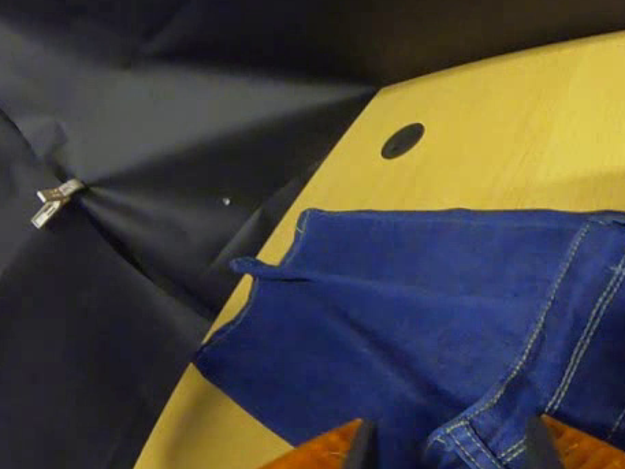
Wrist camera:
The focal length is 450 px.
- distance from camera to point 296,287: 35.4 cm
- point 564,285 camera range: 18.1 cm
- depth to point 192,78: 57.0 cm
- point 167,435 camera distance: 42.5 cm
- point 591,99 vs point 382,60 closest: Point 591,99
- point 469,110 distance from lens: 35.3 cm
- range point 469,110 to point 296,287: 22.9 cm
